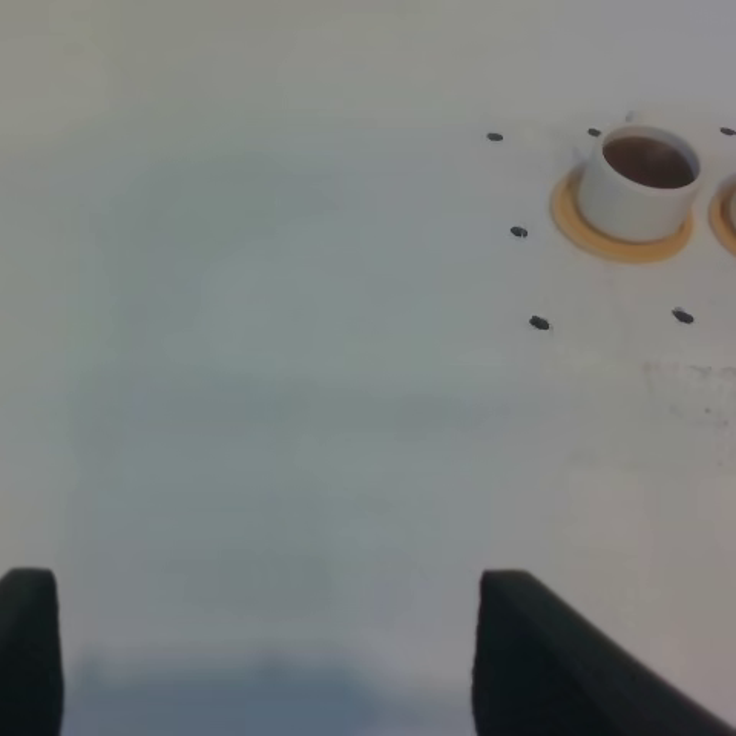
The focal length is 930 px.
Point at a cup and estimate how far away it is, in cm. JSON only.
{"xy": [641, 175], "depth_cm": 43.6}
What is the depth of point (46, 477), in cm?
36.4
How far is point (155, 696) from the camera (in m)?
0.312
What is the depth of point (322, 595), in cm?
33.3
